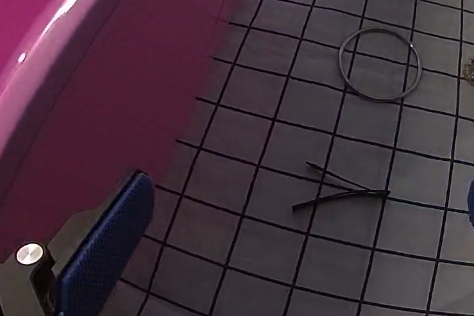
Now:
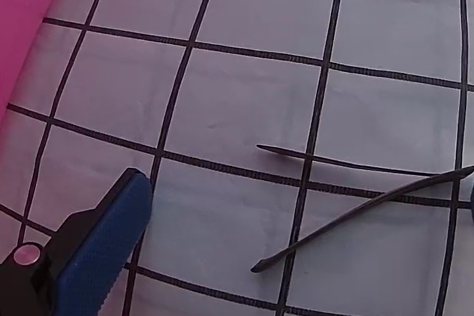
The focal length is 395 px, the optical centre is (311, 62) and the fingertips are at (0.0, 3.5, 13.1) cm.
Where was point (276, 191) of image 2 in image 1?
[308, 184]
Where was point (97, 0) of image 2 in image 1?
[223, 91]
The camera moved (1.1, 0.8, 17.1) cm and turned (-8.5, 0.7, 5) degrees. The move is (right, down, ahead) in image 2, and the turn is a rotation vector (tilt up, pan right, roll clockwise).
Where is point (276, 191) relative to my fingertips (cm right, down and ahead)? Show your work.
In image 1: (308, 184)
Lens distortion: small
Without the rotation = (308, 184) rotated by (8.5, -0.7, -5) degrees = (311, 122)
Shift in y = 122 − 191 = -69 px
Pixels from centre = 122 − 62 = 60 px
Depth = (focal length × move down − pixels from centre × move ahead) ÷ shift = (395 × 0.8 − 60 × 17.1) ÷ (-69) = (316 − 1026) ÷ (-69) = -710 ÷ (-69) = 10.3 cm
Right of the camera ≈ -1.0 cm
Down from the camera ≈ 3.5 cm
From the fingertips = (right, down, depth) − fingertips = (-1.0, 3.5, 10.3) − (0.0, 3.5, 13.1) = (-1.0, 0.0, -2.8) cm
Is that point where the fingertips would close? maybe
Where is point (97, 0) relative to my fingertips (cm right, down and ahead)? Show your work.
In image 1: (223, 91)
Lens distortion: too large to triangulate
Depth by eye ≈ 14.0 cm
Right of the camera ≈ -8.6 cm
Down from the camera ≈ -2.5 cm
From the fingertips = (right, down, depth) − fingertips = (-8.6, -2.5, 14.0) − (0.0, 3.5, 13.1) = (-8.6, -6.0, 0.9) cm
Is that point where the fingertips would close? no
